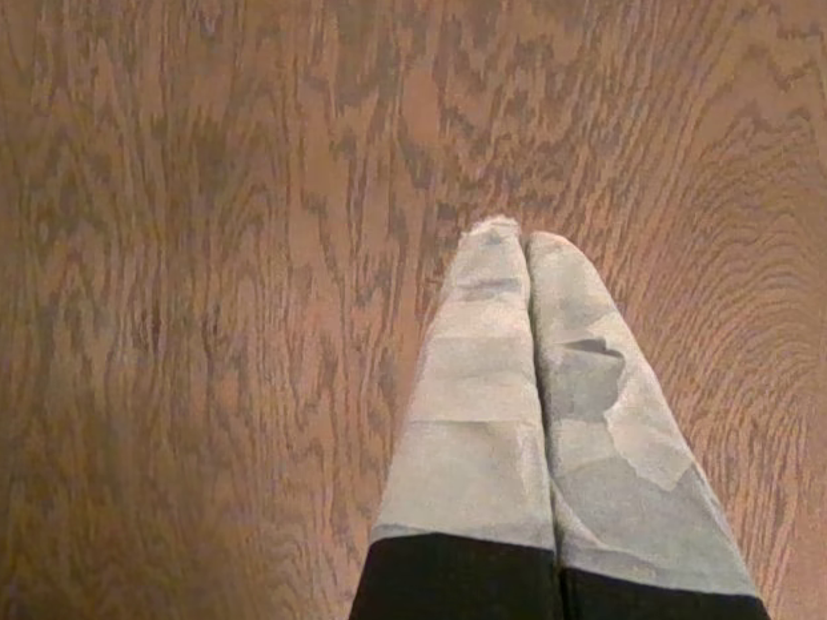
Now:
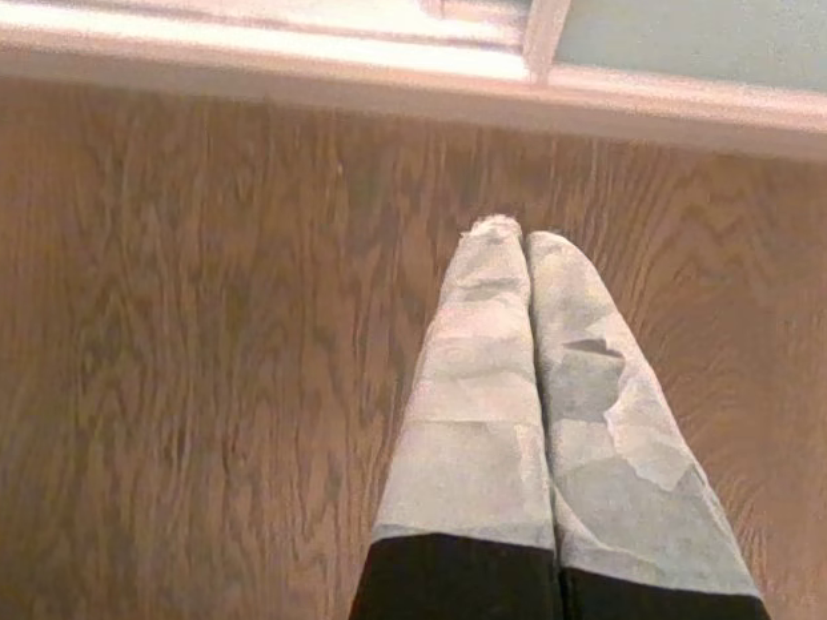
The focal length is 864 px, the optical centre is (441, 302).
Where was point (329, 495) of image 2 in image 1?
[324, 381]
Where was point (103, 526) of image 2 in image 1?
[76, 413]
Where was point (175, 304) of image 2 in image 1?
[137, 163]
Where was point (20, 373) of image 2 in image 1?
out of view
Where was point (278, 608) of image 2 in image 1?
[272, 499]
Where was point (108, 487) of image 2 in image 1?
[78, 371]
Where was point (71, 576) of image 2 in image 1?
[47, 465]
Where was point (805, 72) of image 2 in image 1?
out of view
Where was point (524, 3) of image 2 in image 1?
out of view
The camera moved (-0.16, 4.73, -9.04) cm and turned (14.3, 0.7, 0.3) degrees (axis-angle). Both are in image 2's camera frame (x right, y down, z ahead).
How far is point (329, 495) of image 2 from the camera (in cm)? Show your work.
Match in image 1: (324, 381)
Lens distortion: small
With the camera's turn undone = (324, 381) rotated by (-14.3, -0.7, -0.3) degrees = (307, 609)
Parallax in y = 609 - 495 = 114 px
Pixels from centre = 609 - 302 = 307 px
Depth = (focal length × move down - pixels from centre × move ahead) / parallax = (864 × 4.73 - 307 × (-9.04)) / 114 = (4086.72 - (-2775.28)) / 114 = 6862 / 114 = 60.2 cm
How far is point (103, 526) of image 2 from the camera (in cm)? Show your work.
Match in image 1: (76, 413)
Lens distortion: small
With the camera's turn undone = (76, 413) rotated by (-14.3, -0.7, -0.3) degrees = (40, 648)
Parallax in y = 648 - 526 = 122 px
Pixels from centre = 648 - 302 = 346 px
Depth = (focal length × move down - pixels from centre × move ahead) / parallax = (864 × 4.73 - 346 × (-9.04)) / 122 = (4086.72 - (-3127.84)) / 122 = 7214.56 / 122 = 59.1 cm
